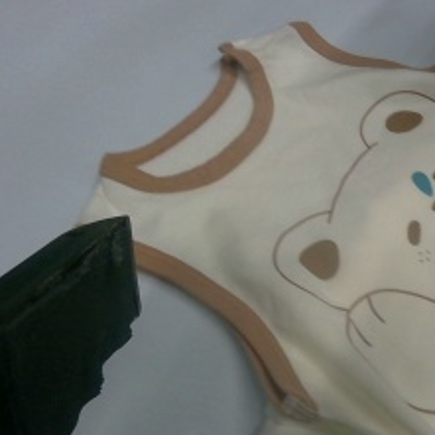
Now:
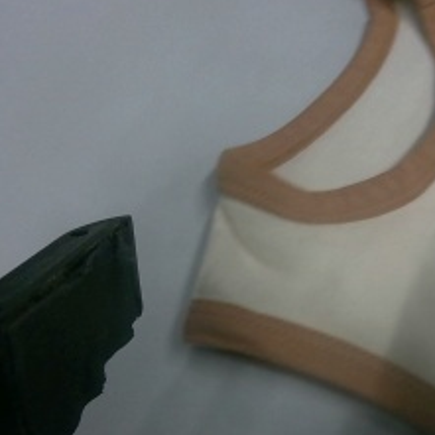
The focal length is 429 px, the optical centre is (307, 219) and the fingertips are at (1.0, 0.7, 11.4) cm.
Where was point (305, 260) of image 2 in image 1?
[143, 210]
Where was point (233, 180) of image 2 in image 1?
[110, 169]
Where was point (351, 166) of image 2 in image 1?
[183, 163]
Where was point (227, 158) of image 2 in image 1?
[108, 158]
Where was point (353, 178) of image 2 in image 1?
[182, 169]
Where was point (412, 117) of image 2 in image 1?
[229, 136]
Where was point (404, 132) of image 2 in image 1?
[221, 145]
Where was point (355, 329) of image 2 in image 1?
[164, 244]
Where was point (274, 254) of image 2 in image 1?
[127, 207]
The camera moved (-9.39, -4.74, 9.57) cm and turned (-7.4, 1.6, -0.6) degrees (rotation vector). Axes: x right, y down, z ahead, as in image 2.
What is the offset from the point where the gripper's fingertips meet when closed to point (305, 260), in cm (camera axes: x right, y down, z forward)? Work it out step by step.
Match in image 1: (143, 210)
Lens distortion: small
Without the rotation = (143, 210) rotated by (7.4, -1.6, 0.6) degrees = (128, 152)
Disparity in x = 128 - 305 = -177 px
Pixels from centre = 128 - 307 = -179 px
Depth = (focal length · move right - pixels from centre · move ahead) / disparity = (429 · (-9.39) - (-179) · 9.57) / (-177) = (-4028.31 - (-1713.03)) / (-177) = -2315.28 / (-177) = 13.1 cm
Right of the camera = (x - centre x) · depth / focal length = (305 - 307) · 13.1 / 429 = -0.1 cm
Down from the camera = (y - centre y) · depth / focal length = (260 - 219) · 13.1 / 429 = 1.3 cm
Offset = (right, down, depth) - fingertips = (-0.1, 1.3, 13.1) - (1.0, 0.7, 11.4) = (-1.1, 0.6, 1.7) cm
Between the fingers? no
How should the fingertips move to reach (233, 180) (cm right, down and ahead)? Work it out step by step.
Match in image 1: (110, 169)
Lens distortion: small
Without the rotation = (110, 169) rotated by (7.4, -1.6, 0.6) degrees = (91, 108)
Disparity in x = 91 - 233 = -142 px
Pixels from centre = 91 - 307 = -216 px
Depth = (focal length · move right - pixels from centre · move ahead) / disparity = (429 · (-9.39) - (-216) · 9.57) / (-142) = (-4028.31 - (-2067.12)) / (-142) = -1961.19 / (-142) = 13.8 cm
Right of the camera = (x - centre x) · depth / focal length = (233 - 307) · 13.8 / 429 = -2.4 cm
Down from the camera = (y - centre y) · depth / focal length = (180 - 219) · 13.8 / 429 = -1.3 cm
Offset = (right, down, depth) - fingertips = (-2.4, -1.3, 13.8) - (1.0, 0.7, 11.4) = (-3.4, -2.0, 2.4) cm
Between the fingers? no
